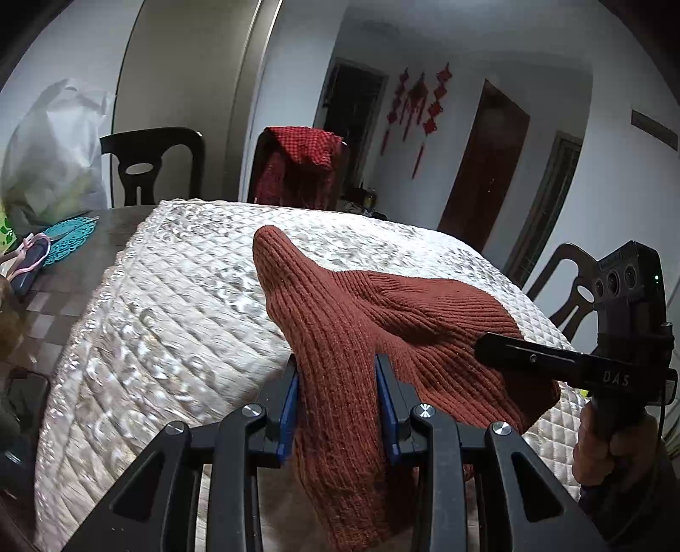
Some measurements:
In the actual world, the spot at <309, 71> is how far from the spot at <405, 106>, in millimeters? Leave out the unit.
1688

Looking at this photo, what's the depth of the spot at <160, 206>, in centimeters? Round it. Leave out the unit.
46

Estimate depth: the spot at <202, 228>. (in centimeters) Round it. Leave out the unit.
41

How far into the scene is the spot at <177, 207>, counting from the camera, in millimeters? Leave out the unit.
464

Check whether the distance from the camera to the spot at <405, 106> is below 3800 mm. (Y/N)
Y

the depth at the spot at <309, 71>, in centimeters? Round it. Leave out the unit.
135

